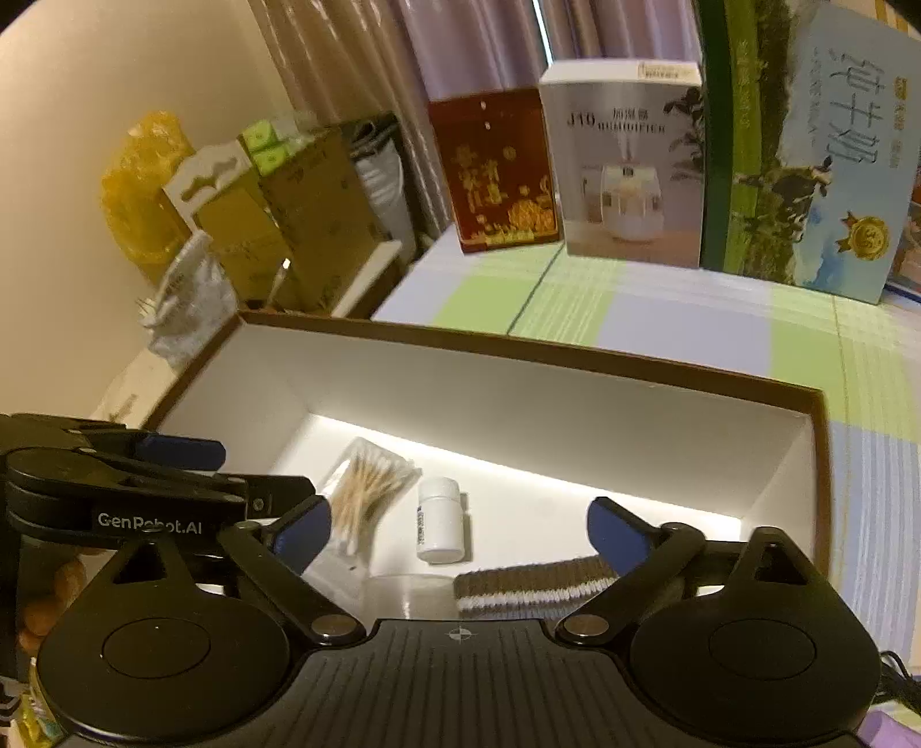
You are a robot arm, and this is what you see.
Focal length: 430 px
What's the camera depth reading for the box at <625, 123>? 0.273 m
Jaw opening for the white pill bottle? 0.027 m
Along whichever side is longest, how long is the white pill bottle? 0.051 m
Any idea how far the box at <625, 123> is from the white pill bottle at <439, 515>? 0.320 m
